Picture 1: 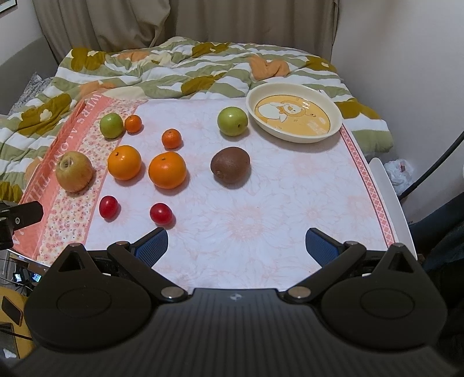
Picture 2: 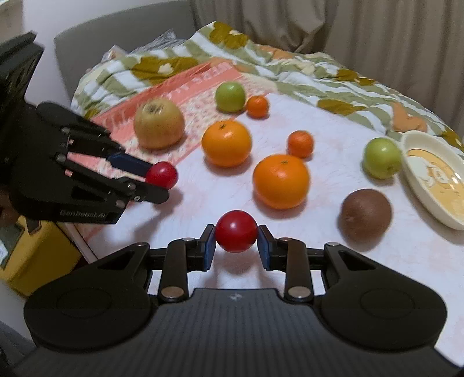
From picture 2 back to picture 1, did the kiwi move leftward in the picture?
yes
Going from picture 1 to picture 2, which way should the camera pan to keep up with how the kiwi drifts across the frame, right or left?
right
